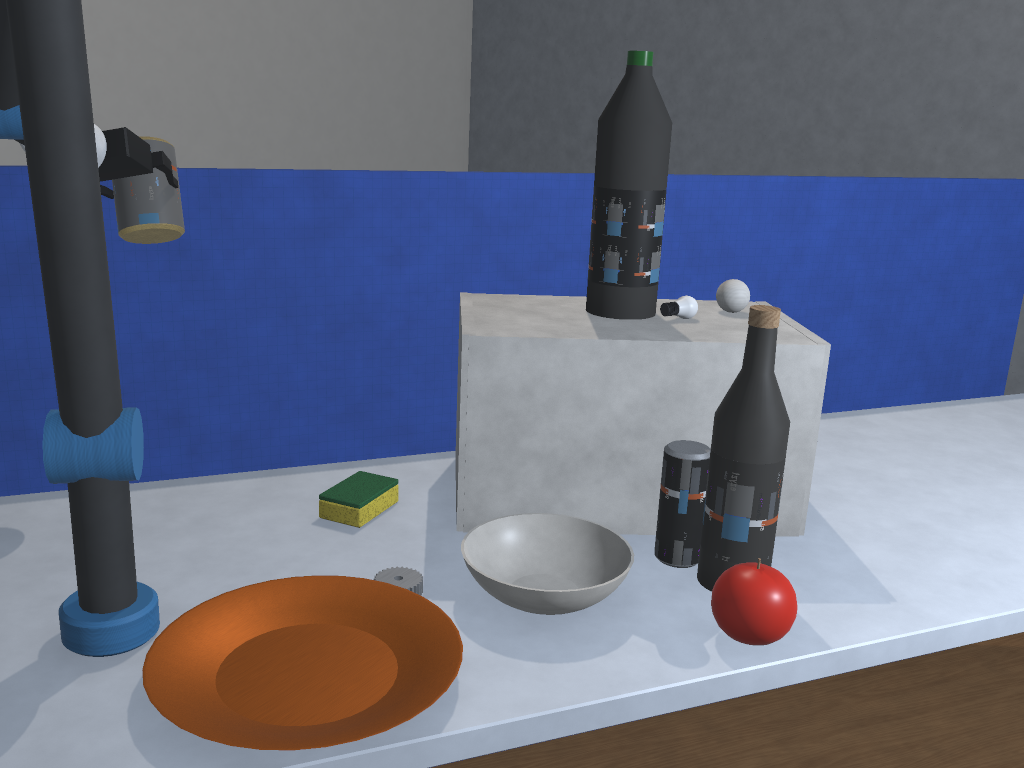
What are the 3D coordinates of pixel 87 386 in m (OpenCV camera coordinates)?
(-0.348, 0.002, 0.790)

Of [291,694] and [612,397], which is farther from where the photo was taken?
[612,397]

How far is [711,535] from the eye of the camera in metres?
1.005

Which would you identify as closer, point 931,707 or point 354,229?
point 354,229

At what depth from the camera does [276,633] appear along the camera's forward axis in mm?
895

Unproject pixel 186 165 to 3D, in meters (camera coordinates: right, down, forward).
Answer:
(-1.335, -0.896, 3.949)

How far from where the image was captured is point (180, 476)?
1.350 meters

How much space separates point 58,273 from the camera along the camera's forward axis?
2.462 feet

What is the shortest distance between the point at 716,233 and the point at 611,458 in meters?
0.607

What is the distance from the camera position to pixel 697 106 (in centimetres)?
414.4

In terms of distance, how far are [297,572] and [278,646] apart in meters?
0.149

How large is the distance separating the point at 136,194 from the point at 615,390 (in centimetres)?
59.3

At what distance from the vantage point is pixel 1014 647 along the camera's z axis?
2115 mm

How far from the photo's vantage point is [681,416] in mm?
1103

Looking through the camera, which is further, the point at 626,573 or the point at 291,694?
the point at 626,573

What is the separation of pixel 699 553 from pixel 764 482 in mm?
121

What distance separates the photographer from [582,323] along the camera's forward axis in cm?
114.3
